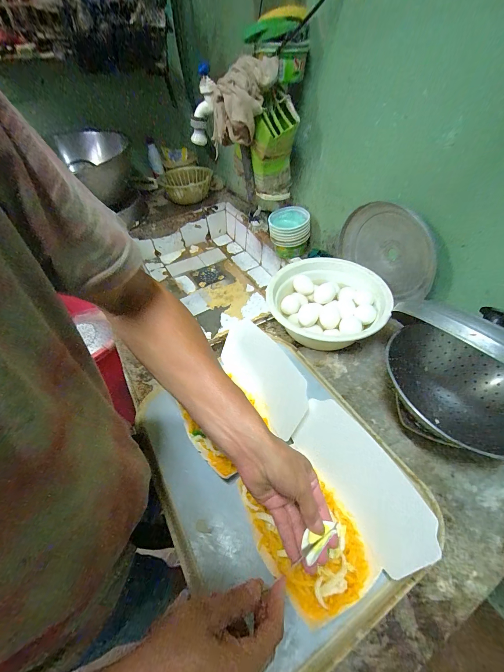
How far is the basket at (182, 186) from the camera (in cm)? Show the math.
Endpoints: (158, 182), (212, 182)
Physical span ≈ 21.2 cm
Span in pixels = 212 − 158 = 54 px
Focal length ≈ 280 px
Depth = focal length × physical span ÷ span in pixels = 280 × 21.2 ÷ 54 = 109.9 cm
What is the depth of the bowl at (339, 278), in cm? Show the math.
Endpoints: (266, 304), (393, 304)
Physical span ≈ 28.6 cm
Span in pixels = 393 − 266 = 127 px
Depth = focal length × physical span ÷ span in pixels = 280 × 28.6 ÷ 127 = 63.1 cm
